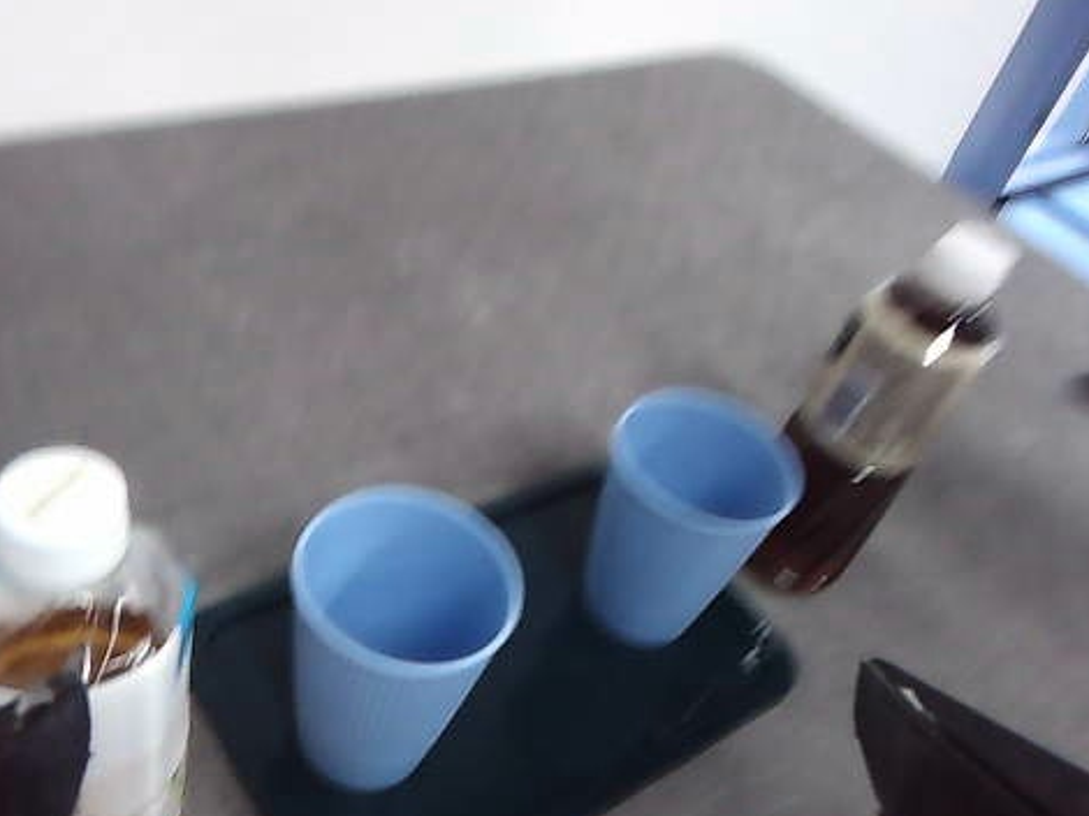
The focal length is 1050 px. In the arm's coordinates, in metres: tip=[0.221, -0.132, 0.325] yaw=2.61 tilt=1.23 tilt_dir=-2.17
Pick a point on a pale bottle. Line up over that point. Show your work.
Pale bottle: at (135, 752)
Going straight down, the gripper lands: below the image
Error right in the image ≈ -0.066 m
Error up in the image ≈ 0.085 m
Image right, in the arm's axes = (cos(yaw), sin(yaw)) = (cos(2.61), sin(2.61)) = (-0.862, 0.507)
Image up, in the arm's axes = (-sin(yaw), cos(yaw)) = (-0.507, -0.862)
Move = error right * image right + error up * image up = -0.066 * (-0.862, 0.507) + 0.085 * (-0.507, -0.862) = (0.014, -0.107) m
Goal = tip + move = (0.221, -0.132) + (0.014, -0.107) = (0.235, -0.239) m
Length of the move = sqrt(0.014^2 + (-0.107)^2) = 0.108 m
Lined up already (within 0.02 m)? 0.108 >= 0.02, so no
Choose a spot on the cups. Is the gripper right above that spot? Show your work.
Cups: at (399, 629)
Going straight down, the gripper lands: below the image
Error right in the image ≈ 0.009 m
Error up in the image ≈ 0.213 m
Image right, in the arm's axes = (cos(yaw), sin(yaw)) = (cos(2.61), sin(2.61)) = (-0.862, 0.507)
Image up, in the arm's axes = (-sin(yaw), cos(yaw)) = (-0.507, -0.862)
Move = error right * image right + error up * image up = 0.009 * (-0.862, 0.507) + 0.213 * (-0.507, -0.862) = (-0.116, -0.179) m
Goal = tip + move = (0.221, -0.132) + (-0.116, -0.179) = (0.105, -0.311) m
Length of the move = sqrt((-0.116)^2 + (-0.179)^2) = 0.213 m
Lined up (within 0.02 m)? 0.213 >= 0.02, so no
